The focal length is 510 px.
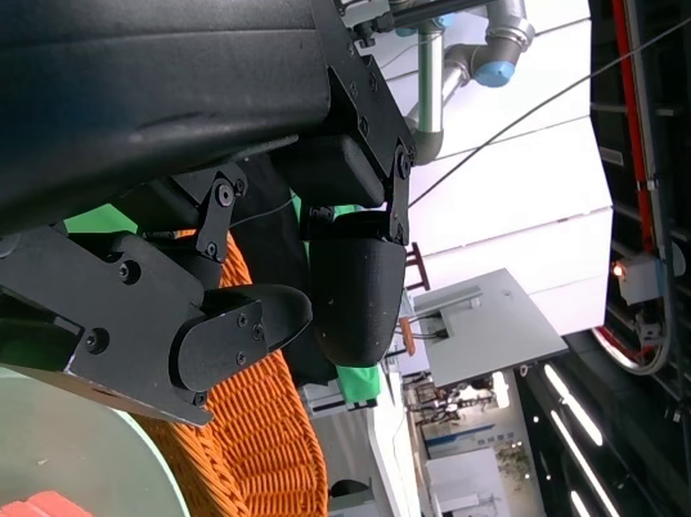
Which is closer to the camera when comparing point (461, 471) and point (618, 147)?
point (618, 147)

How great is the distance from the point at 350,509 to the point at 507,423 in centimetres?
400.2

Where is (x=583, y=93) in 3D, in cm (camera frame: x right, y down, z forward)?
(90.9, -63.2, 190.1)

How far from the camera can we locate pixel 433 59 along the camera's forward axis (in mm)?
1367

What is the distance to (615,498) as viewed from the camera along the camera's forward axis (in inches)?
189.80

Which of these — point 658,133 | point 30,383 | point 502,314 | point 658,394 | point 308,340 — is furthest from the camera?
point 658,394

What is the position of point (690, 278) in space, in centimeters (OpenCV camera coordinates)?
(261.3, 15.1, 376.9)

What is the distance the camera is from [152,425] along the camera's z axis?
0.277m

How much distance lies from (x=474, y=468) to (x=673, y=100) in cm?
350.5

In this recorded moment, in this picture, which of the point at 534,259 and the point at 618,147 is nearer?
the point at 534,259

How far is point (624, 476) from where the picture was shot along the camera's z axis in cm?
480.9

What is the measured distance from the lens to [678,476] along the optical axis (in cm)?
430.3

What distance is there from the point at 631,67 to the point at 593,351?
2.662 metres

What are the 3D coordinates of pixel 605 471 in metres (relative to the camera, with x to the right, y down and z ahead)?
(2.512, 2.059, 4.815)

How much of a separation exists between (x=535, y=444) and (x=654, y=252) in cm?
212.4

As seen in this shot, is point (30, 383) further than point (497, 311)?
No

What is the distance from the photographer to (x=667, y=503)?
4.752 meters

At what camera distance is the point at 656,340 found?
13.939ft

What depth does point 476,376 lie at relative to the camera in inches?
50.71

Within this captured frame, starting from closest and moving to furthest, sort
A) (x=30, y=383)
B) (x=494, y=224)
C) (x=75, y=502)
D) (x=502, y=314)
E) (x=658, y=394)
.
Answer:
(x=30, y=383)
(x=75, y=502)
(x=502, y=314)
(x=494, y=224)
(x=658, y=394)

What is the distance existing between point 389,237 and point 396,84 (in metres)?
1.820

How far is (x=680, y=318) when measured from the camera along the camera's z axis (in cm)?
391.7

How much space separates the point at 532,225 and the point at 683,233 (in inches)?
94.05
